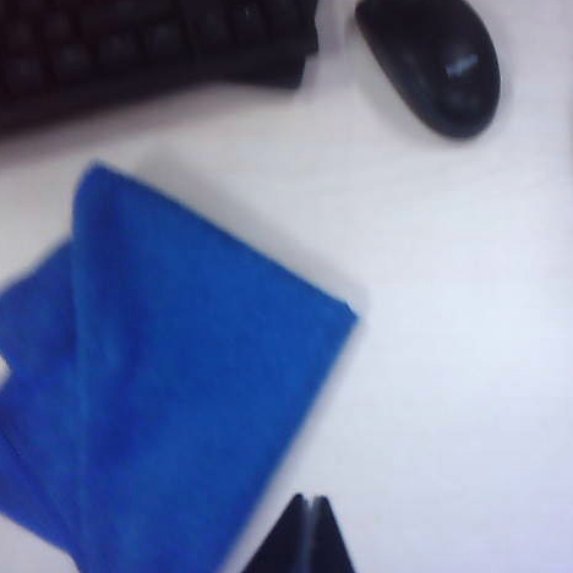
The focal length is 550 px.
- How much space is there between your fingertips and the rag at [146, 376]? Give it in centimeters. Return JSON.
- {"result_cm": 20.3}
